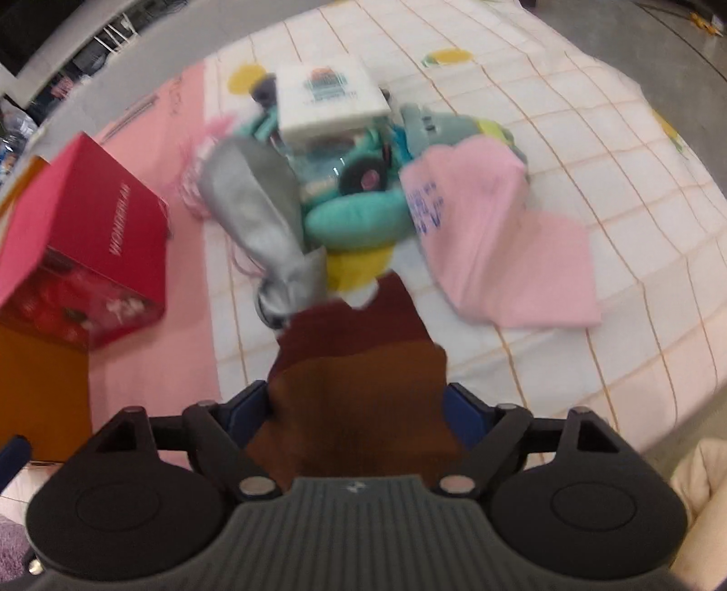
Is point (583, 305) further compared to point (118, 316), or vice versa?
point (118, 316)

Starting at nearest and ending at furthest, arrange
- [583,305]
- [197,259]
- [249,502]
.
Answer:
[249,502] → [583,305] → [197,259]

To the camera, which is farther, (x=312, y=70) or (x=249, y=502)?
(x=312, y=70)

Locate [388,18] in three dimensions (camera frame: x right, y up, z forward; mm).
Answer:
(36, 345, 301)

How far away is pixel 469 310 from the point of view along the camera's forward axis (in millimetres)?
175

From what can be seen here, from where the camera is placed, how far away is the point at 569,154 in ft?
0.65

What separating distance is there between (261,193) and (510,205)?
0.13 meters

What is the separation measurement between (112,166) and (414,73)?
26.8 cm

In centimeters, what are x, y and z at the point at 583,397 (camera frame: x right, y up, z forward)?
(12.5, -5.0, 15.5)

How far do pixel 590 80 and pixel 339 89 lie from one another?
0.793 ft

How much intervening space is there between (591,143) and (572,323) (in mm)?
152

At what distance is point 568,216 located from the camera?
0.615 ft

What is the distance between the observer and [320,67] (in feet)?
0.73

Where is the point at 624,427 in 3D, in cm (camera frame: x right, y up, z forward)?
(15.3, -6.9, 14.3)

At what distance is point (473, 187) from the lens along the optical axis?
0.554ft

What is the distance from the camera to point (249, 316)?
0.700ft

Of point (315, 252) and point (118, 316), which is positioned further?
point (118, 316)

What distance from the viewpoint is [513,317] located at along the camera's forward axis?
6.83 inches

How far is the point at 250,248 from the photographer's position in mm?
180

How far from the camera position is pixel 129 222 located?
20.8 cm

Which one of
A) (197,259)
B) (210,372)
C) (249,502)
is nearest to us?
(249,502)

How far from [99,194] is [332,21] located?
13.68 inches

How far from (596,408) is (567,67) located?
12.13 inches
